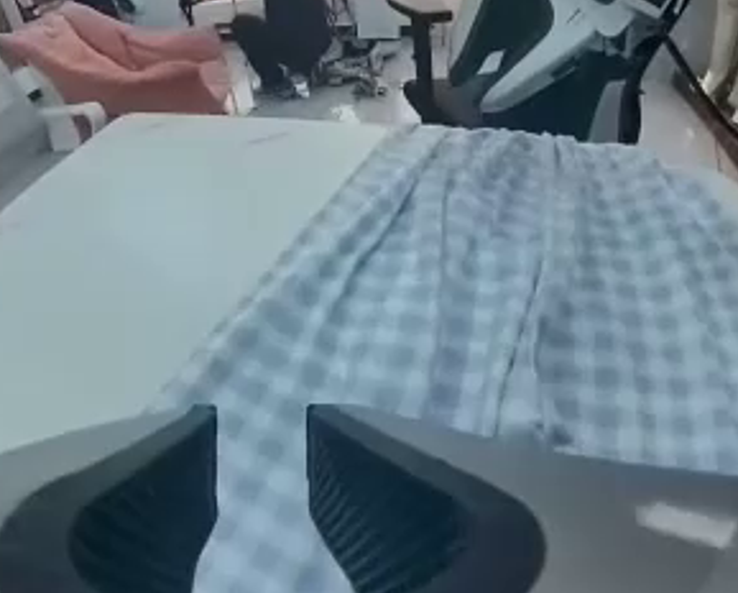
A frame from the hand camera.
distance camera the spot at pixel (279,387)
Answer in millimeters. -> 199
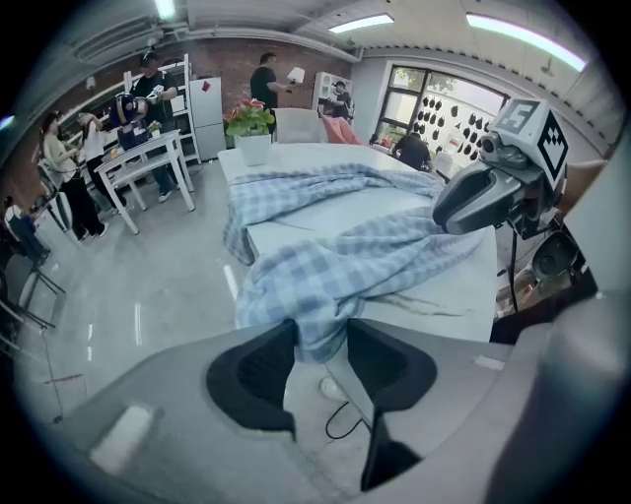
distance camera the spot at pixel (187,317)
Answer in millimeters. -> 671
